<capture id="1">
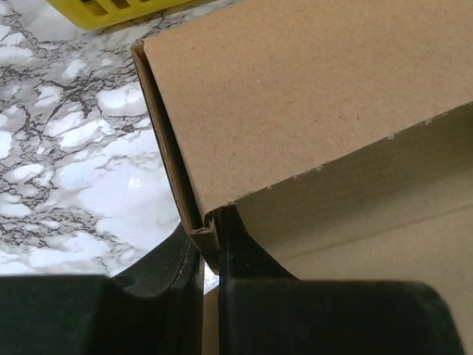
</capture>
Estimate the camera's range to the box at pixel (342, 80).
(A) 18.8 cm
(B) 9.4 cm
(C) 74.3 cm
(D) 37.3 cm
B
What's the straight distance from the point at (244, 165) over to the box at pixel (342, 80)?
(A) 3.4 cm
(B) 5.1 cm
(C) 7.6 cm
A
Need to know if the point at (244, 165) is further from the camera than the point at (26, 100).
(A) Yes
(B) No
B
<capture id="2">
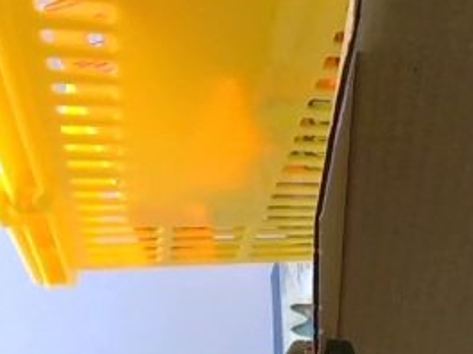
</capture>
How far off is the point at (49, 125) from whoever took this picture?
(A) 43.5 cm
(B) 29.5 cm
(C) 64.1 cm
B
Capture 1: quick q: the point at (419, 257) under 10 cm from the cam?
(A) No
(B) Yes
A
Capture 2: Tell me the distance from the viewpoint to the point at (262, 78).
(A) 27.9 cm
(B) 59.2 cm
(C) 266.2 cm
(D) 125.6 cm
A
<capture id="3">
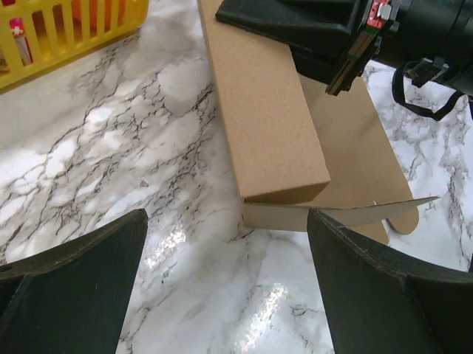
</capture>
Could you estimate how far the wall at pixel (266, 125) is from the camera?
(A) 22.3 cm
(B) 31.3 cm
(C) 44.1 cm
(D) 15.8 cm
D
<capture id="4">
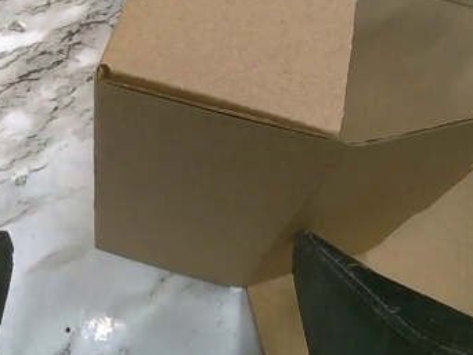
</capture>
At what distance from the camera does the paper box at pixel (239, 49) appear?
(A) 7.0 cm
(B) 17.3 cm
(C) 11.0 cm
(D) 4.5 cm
C
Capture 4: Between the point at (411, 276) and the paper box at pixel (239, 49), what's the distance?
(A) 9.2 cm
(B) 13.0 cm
B
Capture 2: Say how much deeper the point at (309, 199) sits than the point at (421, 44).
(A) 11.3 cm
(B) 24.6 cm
B
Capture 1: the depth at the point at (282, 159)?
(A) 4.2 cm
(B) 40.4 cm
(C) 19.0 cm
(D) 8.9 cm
D
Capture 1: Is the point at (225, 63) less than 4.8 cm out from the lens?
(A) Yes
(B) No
B
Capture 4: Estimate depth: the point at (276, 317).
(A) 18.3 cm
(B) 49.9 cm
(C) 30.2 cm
A
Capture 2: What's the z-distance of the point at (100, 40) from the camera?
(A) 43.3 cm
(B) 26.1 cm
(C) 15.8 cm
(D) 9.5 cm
B
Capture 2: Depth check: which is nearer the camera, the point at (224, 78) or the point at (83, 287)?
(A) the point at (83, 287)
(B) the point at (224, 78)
B
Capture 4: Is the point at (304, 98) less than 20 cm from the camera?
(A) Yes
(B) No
A
